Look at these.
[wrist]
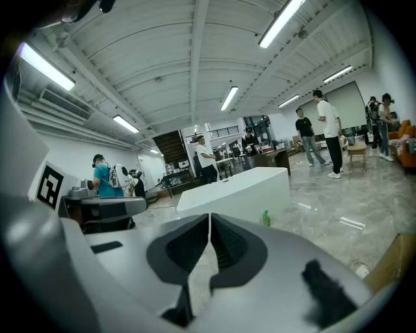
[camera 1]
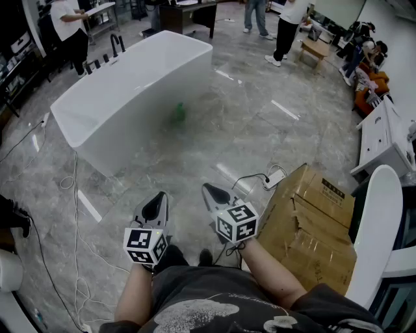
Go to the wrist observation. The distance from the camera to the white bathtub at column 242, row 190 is 1005 millimeters.
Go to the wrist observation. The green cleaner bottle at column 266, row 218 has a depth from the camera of 994 millimeters.
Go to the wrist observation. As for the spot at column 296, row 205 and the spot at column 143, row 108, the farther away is the spot at column 143, row 108.
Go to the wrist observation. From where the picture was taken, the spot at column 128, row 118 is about 2314 millimeters away.
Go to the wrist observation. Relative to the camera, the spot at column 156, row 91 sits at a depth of 1879 millimeters.
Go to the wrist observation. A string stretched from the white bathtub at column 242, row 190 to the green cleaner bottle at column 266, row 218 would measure 494 millimeters.
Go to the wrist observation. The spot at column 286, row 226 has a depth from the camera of 859 millimeters.
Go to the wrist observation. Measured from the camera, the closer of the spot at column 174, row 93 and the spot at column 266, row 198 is the spot at column 266, row 198.
